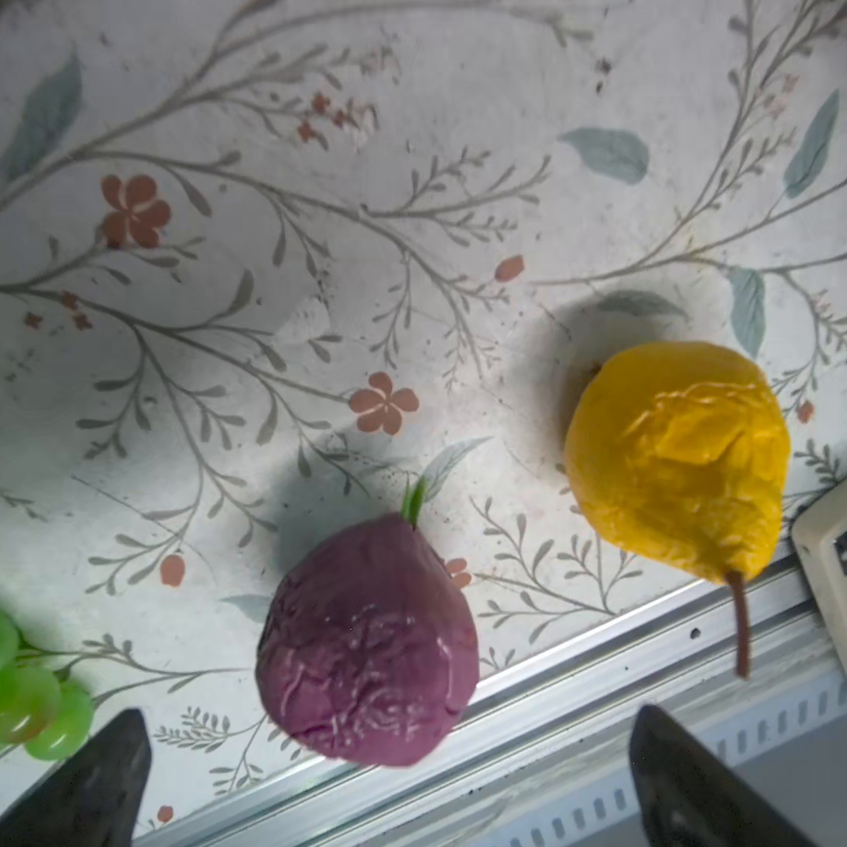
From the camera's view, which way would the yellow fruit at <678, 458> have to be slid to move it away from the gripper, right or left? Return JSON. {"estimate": "right"}
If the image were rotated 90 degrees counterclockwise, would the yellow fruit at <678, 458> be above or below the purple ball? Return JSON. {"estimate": "above"}
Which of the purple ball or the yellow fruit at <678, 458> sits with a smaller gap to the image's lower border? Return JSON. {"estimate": "the purple ball"}
